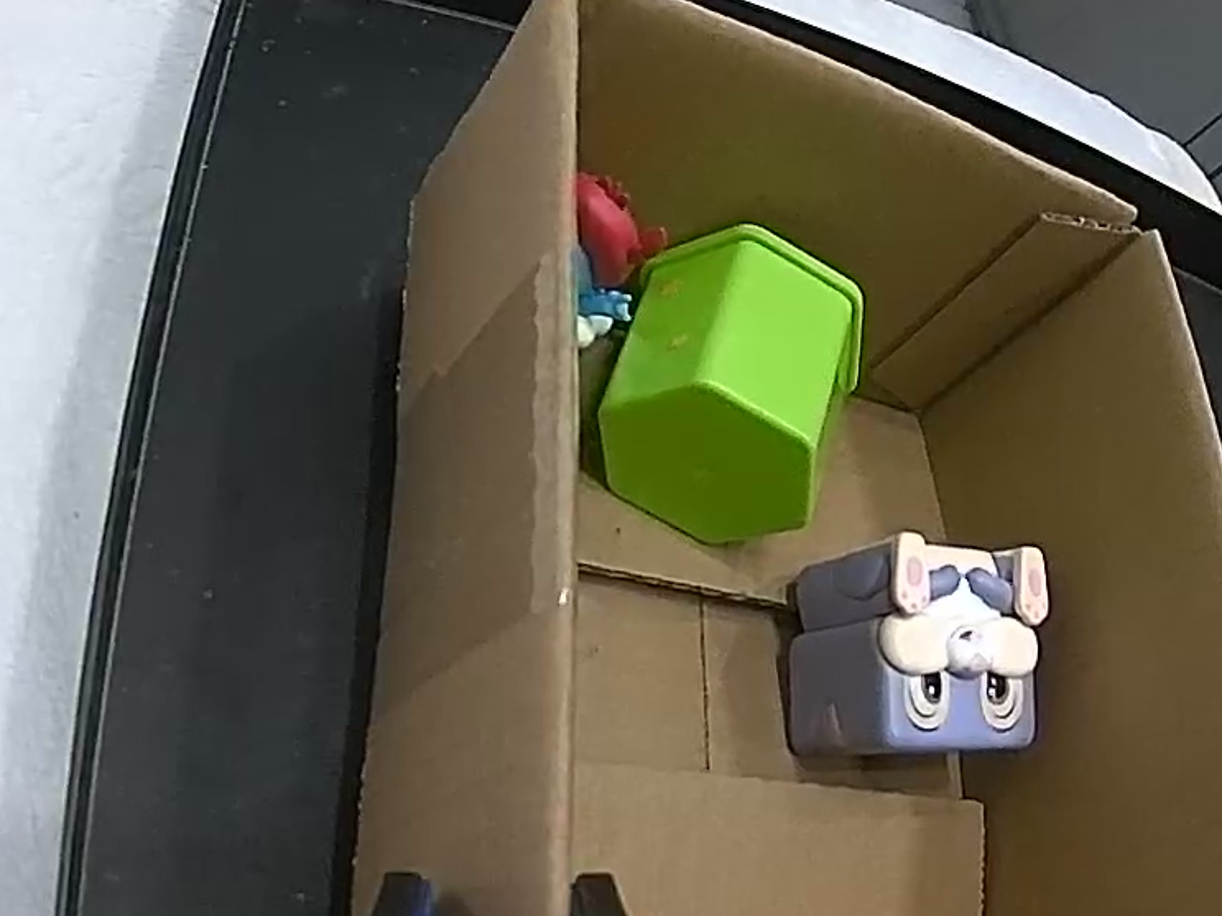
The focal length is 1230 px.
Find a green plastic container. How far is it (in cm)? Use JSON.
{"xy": [729, 380], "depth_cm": 24.0}
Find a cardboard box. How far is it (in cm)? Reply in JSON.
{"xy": [499, 568], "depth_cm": 17.3}
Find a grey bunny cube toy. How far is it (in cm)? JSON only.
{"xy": [921, 656], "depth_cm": 24.4}
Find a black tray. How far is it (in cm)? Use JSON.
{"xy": [204, 434], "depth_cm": 25.4}
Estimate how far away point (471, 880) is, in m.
0.162
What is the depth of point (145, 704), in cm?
22.9
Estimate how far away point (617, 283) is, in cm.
25.0
